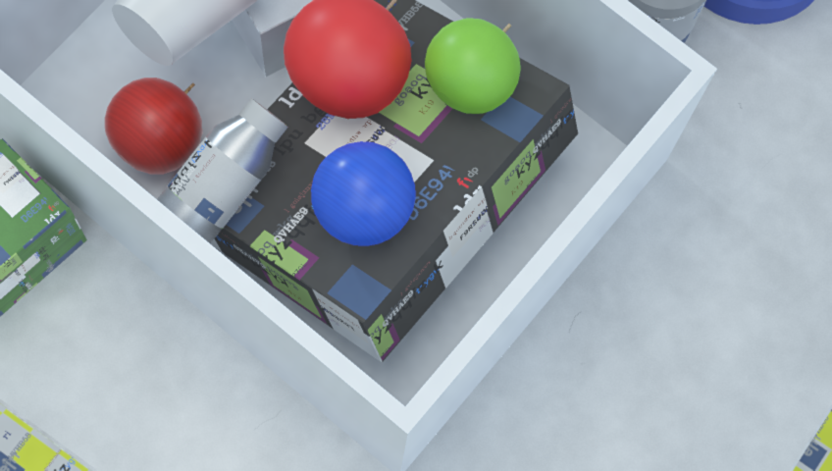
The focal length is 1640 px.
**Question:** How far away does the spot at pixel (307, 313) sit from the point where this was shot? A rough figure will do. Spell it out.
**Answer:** One thousand one hundred thirty-seven millimetres

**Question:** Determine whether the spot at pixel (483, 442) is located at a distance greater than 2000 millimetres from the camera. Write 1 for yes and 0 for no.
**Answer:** 0

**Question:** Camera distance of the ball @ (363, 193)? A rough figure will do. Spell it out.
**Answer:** Nine hundred ninety-five millimetres

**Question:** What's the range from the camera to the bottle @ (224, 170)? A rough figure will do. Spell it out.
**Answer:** One thousand thirty-seven millimetres

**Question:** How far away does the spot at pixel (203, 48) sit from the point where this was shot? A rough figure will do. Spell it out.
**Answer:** One thousand one hundred ninety-one millimetres

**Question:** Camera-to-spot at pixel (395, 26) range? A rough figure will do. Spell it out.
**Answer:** One thousand fifty-four millimetres

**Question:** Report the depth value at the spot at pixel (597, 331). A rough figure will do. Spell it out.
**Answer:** One thousand one hundred forty-four millimetres

